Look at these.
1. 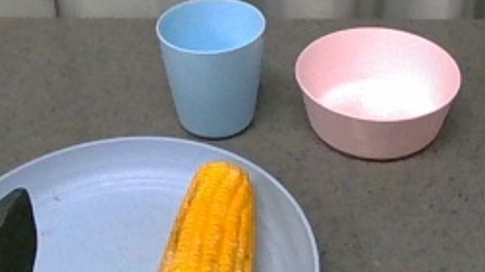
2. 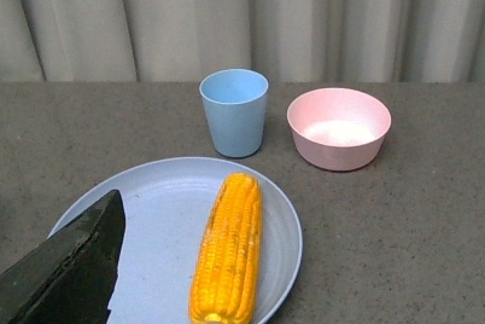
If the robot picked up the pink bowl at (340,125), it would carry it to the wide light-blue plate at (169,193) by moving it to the left in the frame.
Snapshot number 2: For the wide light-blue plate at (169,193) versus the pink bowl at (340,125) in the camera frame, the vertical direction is down.
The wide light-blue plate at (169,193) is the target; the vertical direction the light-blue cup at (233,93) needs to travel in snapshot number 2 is down.
